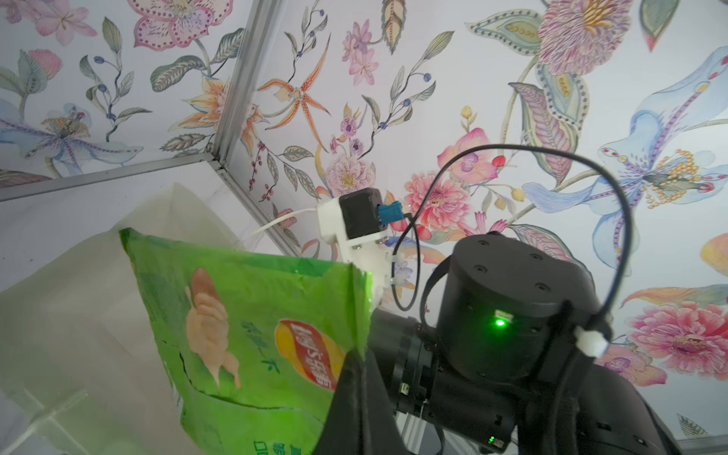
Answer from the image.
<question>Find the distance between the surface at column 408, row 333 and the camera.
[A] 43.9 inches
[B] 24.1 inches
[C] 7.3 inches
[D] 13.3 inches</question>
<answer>C</answer>
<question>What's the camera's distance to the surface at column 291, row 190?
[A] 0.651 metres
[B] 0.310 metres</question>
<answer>A</answer>
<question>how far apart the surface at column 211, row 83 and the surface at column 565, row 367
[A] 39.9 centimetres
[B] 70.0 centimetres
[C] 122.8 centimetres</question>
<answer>B</answer>
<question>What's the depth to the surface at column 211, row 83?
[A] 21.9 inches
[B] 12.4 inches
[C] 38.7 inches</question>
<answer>A</answer>
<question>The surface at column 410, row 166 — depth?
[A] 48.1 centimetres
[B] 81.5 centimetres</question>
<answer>A</answer>
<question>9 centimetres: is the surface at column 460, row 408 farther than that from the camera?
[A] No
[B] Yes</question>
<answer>B</answer>
